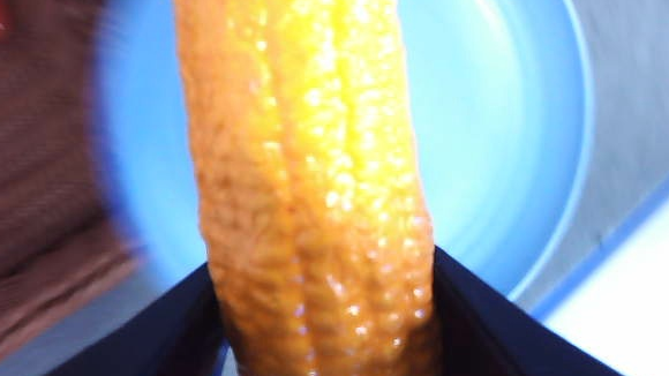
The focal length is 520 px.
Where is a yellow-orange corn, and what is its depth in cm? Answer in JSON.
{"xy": [316, 223], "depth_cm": 8.4}
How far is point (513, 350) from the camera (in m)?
0.078
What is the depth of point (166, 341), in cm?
8.3
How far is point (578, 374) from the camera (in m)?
0.072
